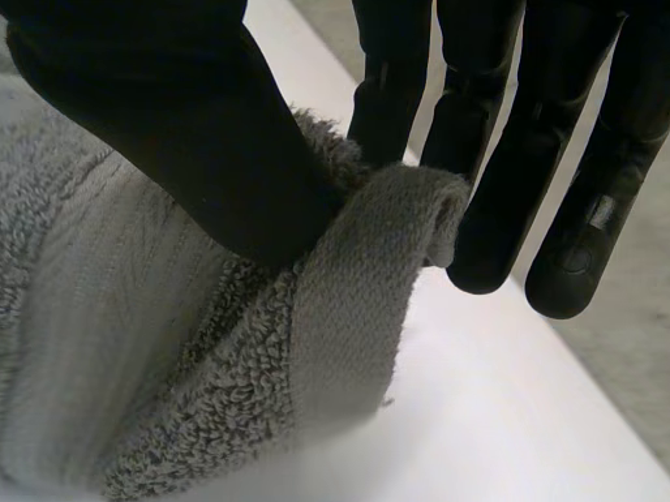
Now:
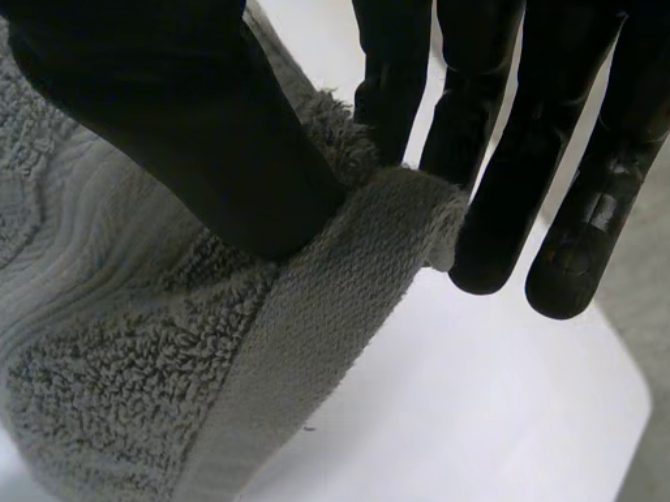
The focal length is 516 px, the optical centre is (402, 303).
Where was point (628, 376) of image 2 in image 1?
out of view
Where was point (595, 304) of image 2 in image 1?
[625, 426]
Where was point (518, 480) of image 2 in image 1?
out of view
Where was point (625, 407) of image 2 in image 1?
out of view
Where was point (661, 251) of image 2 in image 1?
out of view
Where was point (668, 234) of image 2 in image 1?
out of view
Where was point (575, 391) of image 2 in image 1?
out of view
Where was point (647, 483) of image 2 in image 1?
out of view
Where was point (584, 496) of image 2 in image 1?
out of view
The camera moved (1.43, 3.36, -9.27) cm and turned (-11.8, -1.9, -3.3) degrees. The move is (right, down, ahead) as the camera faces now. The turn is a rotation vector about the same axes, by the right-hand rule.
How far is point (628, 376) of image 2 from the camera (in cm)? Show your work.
Match in image 1: out of view, so can't triangulate
Depth by eye ≈ 68.9 cm
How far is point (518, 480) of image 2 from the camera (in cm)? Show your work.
Match in image 1: out of view, so can't triangulate
Depth by eye ≈ 45.8 cm
